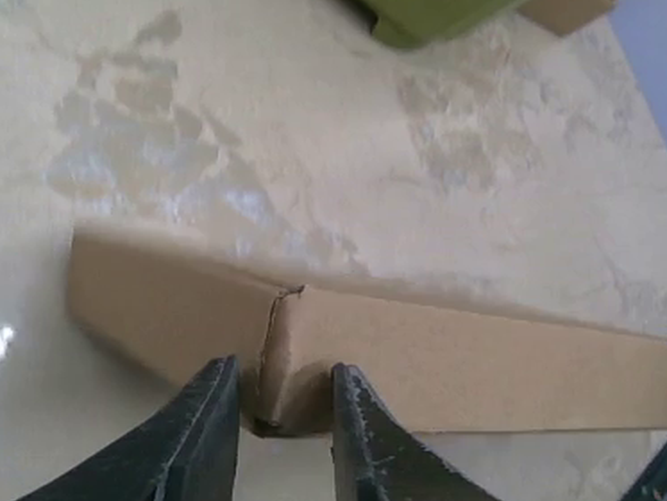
- the box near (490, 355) approach-axis distance ahead of gripper: 25 mm
- lateral correction for the box: right
